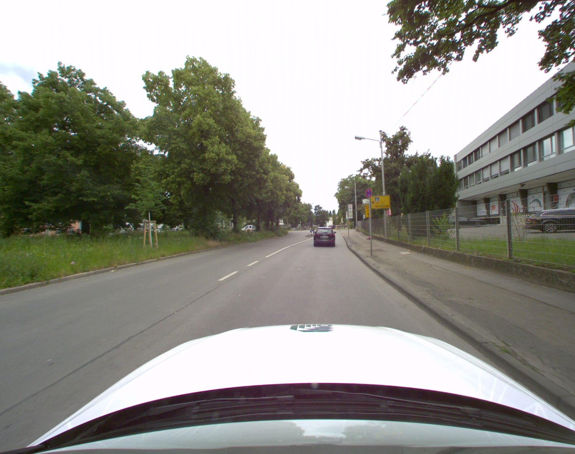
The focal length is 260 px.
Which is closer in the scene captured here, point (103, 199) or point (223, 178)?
point (223, 178)

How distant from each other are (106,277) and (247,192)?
2262 centimetres

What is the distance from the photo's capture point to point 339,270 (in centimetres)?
905

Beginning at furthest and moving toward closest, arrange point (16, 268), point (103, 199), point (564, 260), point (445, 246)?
1. point (103, 199)
2. point (445, 246)
3. point (16, 268)
4. point (564, 260)

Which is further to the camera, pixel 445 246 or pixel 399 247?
pixel 399 247

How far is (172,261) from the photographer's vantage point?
40.8 ft

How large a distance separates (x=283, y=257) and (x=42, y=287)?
8.65 m

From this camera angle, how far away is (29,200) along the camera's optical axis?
19.8 m

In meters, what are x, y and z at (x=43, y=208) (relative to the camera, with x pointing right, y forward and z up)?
(-15.93, 18.29, 1.16)

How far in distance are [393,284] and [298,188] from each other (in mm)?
42836

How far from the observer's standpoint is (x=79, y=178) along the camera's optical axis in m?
18.7

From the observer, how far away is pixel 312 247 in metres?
19.9

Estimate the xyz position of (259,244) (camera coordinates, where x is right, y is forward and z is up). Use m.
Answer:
(-2.59, 25.12, -1.66)

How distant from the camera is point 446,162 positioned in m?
13.5

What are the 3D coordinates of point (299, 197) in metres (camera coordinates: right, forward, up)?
(2.40, 46.43, 5.22)

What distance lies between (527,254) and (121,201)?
2473 cm

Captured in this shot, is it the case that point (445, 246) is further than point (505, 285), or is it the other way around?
point (445, 246)

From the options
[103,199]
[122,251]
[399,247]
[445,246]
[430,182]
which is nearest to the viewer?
[445,246]

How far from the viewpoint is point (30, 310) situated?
17.2 ft

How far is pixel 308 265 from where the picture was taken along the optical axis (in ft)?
33.3

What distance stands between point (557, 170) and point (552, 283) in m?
23.7

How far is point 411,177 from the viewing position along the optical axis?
14.2 metres

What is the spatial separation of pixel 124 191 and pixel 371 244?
19.7 metres
